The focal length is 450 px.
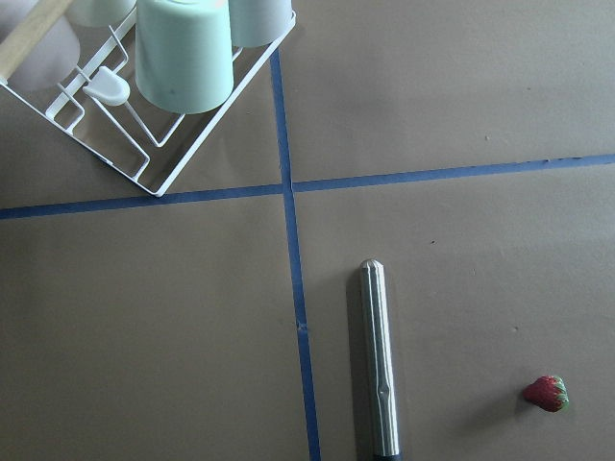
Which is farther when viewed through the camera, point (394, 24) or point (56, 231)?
point (394, 24)

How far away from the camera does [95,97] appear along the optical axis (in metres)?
0.277

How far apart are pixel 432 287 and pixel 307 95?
0.739ft

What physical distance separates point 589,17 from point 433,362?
15.73 inches

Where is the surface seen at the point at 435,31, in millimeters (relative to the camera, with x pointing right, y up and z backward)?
(132, 208, -460)

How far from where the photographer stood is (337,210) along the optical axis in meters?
0.433

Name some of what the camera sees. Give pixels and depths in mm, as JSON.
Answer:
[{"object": "strawberry", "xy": [547, 393], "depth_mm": 401}, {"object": "muddler", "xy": [378, 361], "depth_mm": 404}]

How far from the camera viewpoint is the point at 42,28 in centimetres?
26.4

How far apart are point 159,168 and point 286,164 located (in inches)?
4.75

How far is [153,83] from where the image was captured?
0.323 meters

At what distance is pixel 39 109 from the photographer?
0.421 m

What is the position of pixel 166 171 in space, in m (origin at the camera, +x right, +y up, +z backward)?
(-0.135, 0.059, -0.426)

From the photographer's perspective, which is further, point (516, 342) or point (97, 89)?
point (516, 342)

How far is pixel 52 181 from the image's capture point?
1.375ft

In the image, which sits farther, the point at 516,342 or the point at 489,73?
the point at 489,73

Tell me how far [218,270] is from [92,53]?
244 millimetres

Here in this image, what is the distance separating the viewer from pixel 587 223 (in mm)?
447

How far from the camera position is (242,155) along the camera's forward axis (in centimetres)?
43.3
